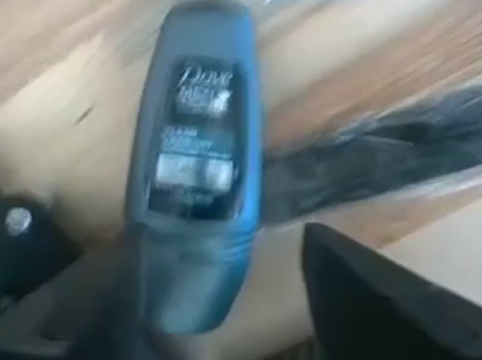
Reaching the dark grey Dove roll-on bottle at pixel 195,164 means the fingers travel 0.3 inches left, 0.1 inches up and 1.8 inches forward.
